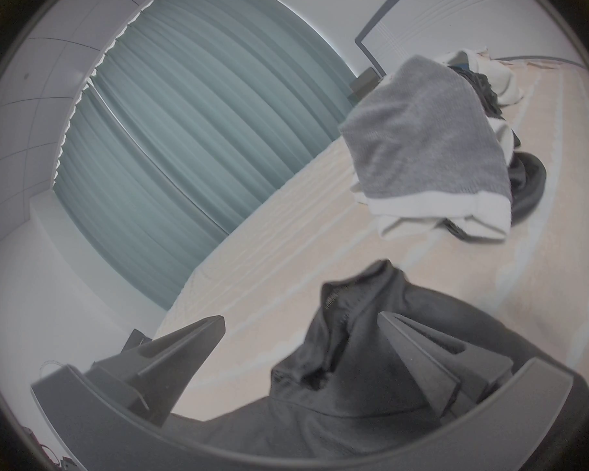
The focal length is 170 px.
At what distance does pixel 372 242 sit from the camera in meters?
0.182

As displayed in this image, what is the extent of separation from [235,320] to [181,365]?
24.5 centimetres

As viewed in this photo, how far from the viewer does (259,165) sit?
1.254 metres

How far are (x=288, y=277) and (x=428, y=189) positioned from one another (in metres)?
0.213

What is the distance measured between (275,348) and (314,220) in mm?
236

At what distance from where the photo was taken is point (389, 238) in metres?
0.167

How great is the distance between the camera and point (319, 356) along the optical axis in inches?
4.66

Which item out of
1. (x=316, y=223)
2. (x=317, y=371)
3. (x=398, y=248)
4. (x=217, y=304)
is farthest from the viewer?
(x=217, y=304)

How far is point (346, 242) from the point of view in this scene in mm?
216

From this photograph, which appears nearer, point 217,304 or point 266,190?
point 217,304

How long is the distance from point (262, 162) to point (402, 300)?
52.82 inches

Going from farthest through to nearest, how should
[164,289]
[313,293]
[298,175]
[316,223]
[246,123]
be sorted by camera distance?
[164,289]
[246,123]
[298,175]
[316,223]
[313,293]

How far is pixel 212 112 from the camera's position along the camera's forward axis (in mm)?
1029

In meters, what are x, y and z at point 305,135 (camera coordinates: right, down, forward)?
(0.083, -0.779, 1.194)

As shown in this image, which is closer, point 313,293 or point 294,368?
point 294,368

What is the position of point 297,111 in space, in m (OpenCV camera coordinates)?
(0.019, -0.950, 1.107)

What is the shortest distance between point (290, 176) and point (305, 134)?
0.360 meters

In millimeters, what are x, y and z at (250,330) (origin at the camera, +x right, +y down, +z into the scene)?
(-65, 138, 222)

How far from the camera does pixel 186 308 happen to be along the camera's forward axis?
1.944ft

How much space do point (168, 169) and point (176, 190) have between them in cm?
20.3

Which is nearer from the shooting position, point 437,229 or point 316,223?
point 437,229

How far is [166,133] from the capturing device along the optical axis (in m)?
1.039

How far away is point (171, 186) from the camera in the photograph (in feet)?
4.096
